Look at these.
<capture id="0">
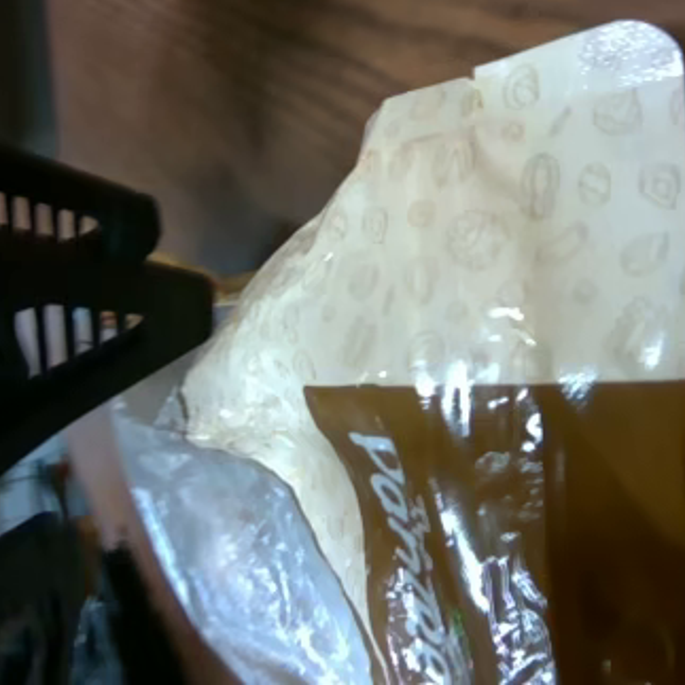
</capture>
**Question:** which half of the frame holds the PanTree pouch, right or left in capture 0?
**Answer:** right

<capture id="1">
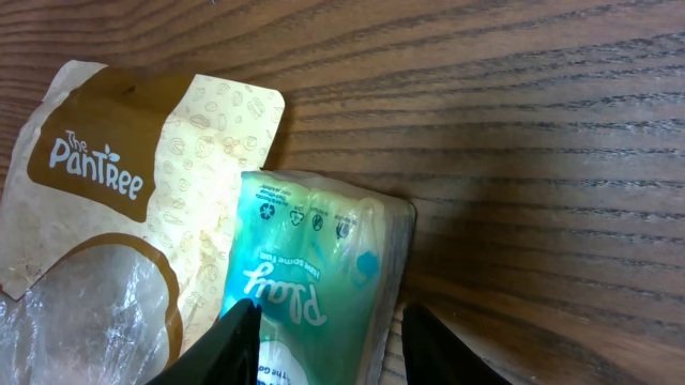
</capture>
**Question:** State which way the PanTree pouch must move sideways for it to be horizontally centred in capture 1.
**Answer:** right

